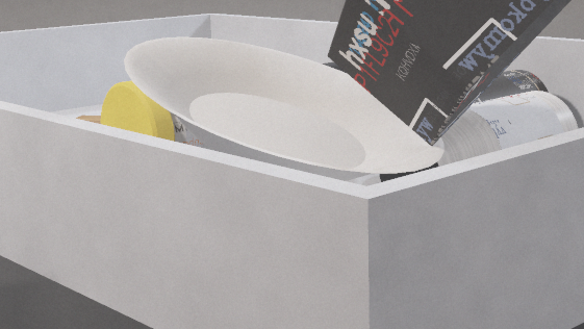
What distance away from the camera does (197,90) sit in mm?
498

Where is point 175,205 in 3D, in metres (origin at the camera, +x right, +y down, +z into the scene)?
(-0.043, 0.015, 0.360)

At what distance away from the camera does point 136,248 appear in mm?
386

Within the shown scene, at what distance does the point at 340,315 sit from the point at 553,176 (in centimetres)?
10.1

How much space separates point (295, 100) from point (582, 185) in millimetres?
202

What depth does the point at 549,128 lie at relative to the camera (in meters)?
0.536

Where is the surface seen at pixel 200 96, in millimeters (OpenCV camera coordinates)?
(-46, -35, 496)

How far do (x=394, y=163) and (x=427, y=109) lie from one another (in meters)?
0.030

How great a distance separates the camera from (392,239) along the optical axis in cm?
29.3

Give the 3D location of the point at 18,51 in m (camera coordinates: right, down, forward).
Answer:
(-0.232, -0.096, 0.837)

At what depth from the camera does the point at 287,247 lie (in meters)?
0.315

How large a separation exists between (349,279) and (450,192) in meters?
0.044

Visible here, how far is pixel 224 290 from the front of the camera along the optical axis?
0.346 metres

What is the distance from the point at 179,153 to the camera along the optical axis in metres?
0.352

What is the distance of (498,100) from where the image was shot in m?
0.540

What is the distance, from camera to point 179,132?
0.576 metres

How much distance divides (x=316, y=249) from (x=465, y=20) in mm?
170
